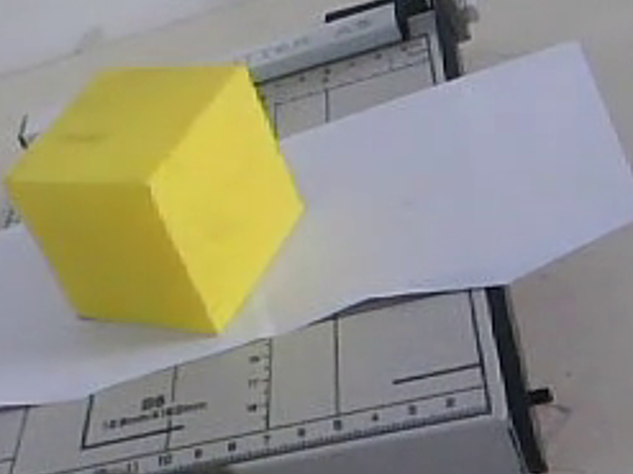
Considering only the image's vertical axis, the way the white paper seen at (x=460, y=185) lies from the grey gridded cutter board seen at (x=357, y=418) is up.
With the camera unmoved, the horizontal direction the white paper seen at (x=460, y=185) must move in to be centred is left.
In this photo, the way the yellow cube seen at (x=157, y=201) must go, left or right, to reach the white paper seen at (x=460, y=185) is right.
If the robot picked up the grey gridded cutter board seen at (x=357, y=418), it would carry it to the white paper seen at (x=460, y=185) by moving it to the right in the frame.
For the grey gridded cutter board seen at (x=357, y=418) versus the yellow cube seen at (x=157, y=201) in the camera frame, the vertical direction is down.
